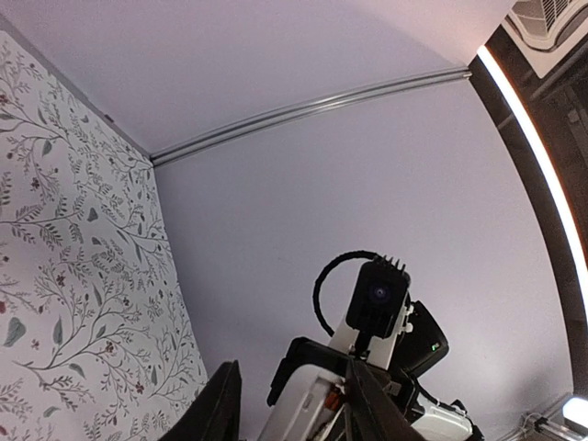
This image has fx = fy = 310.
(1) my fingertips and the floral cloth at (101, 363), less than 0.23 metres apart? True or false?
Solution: false
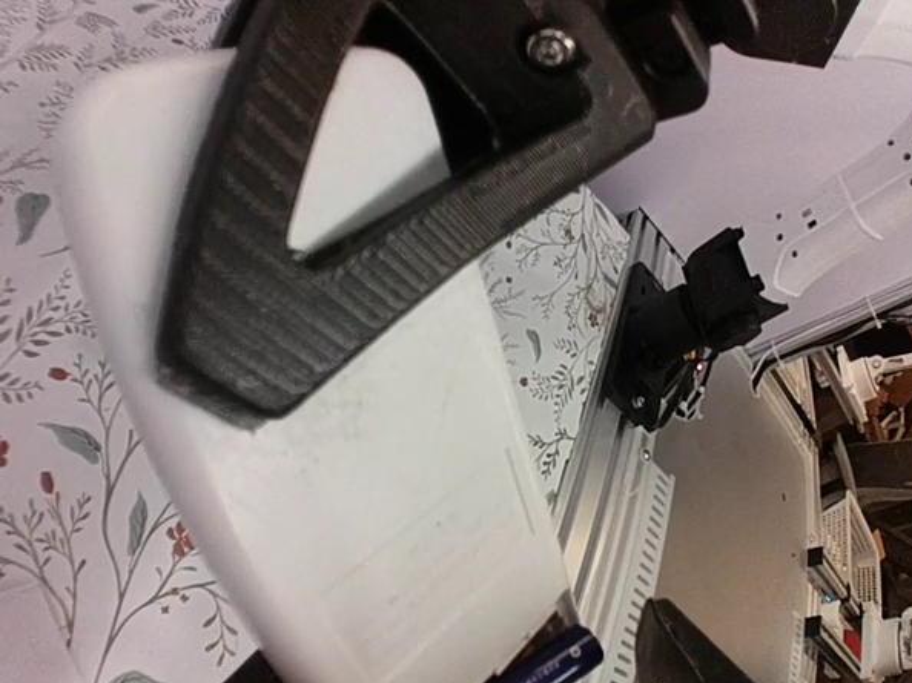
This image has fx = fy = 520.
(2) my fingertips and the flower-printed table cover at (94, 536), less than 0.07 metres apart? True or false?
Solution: false
